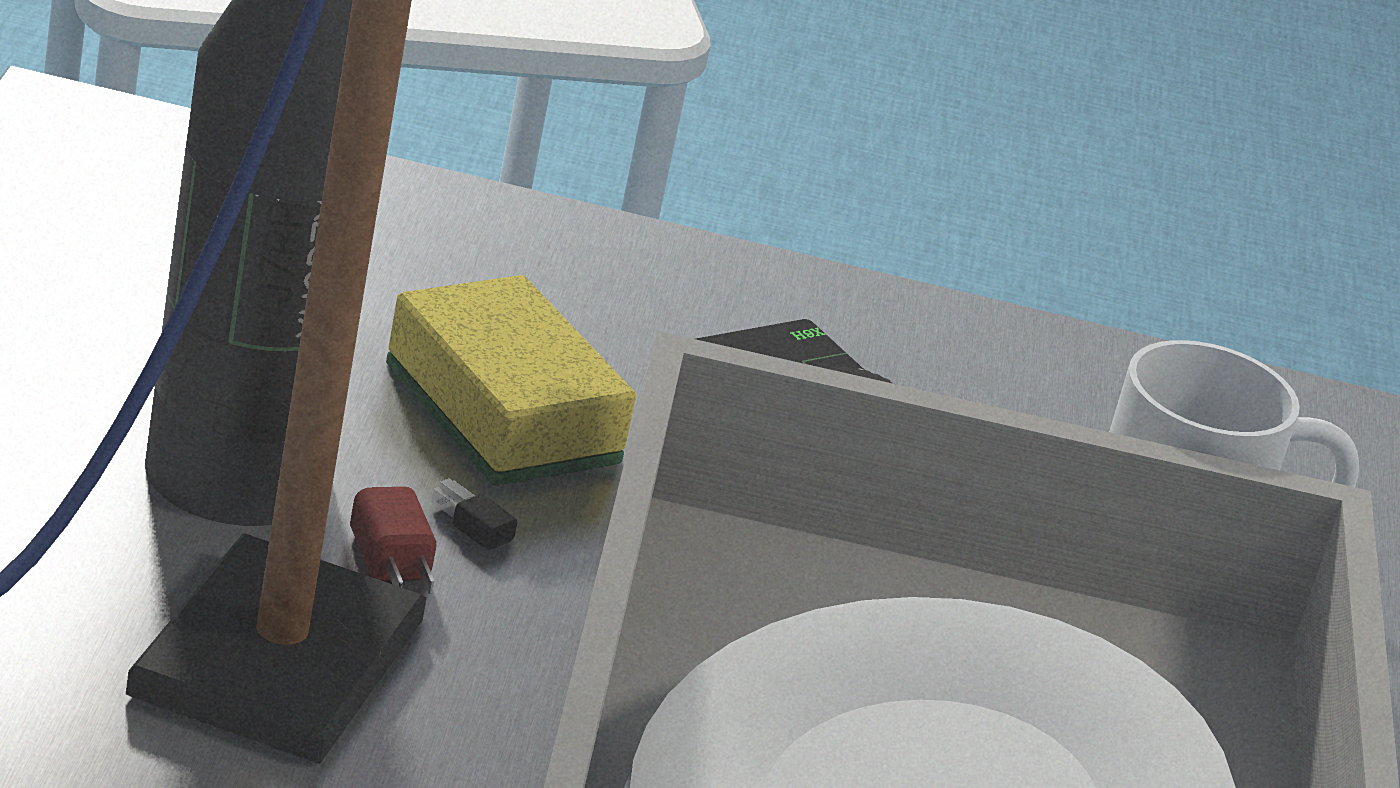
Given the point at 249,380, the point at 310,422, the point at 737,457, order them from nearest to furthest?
the point at 310,422, the point at 249,380, the point at 737,457

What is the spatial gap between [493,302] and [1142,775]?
0.388 metres

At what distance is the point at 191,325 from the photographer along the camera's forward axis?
136.8 centimetres

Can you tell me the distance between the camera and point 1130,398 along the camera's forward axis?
1.472 meters

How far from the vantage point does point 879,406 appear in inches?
56.70

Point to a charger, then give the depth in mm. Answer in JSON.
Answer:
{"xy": [394, 535], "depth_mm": 1382}

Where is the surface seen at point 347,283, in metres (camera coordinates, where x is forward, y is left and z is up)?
(1.240, 0.124, 0.039)

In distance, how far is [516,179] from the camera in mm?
2918

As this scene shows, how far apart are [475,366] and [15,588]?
0.745 feet

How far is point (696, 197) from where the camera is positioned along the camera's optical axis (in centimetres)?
324.3

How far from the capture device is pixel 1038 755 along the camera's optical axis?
129.8 cm

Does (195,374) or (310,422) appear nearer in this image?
(310,422)

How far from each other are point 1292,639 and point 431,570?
36.4cm

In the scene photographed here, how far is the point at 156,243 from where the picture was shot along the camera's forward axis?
1.578 meters

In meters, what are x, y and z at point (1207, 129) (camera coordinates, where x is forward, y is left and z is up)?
(3.572, -0.513, 0.267)

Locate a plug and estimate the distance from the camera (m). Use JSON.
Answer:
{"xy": [475, 514], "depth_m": 1.424}

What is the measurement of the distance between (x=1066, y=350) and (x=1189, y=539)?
215mm

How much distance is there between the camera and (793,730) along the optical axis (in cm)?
130.7

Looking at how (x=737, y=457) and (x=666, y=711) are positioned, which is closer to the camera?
(x=666, y=711)
